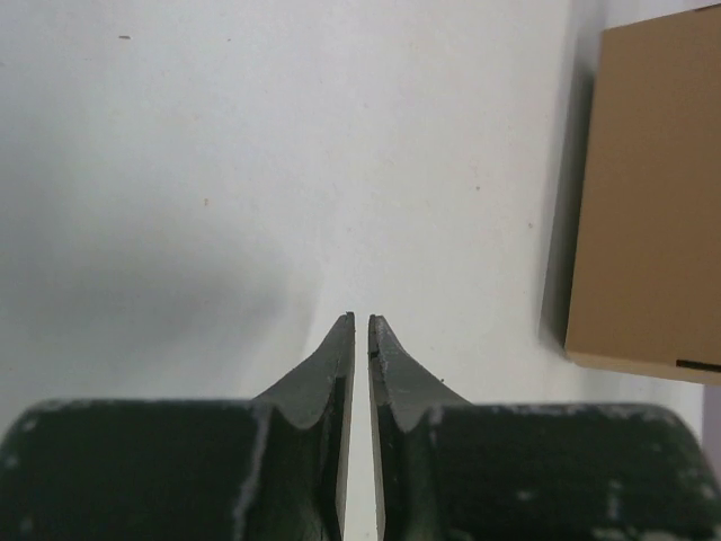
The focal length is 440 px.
Q: How far forward until the jaws are level with the slit near (682, 363)?
A: about 1.6 inches
Q: Please say whether the slit near (682, 363) lies to the right of the robot's hand. Write 1 for yes and 0 for no.
A: 1
Q: Is the gripper going to be short of the box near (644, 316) even after moving 1.4 inches in the direction it points? Write 1 for yes and 0 for no.
A: 1
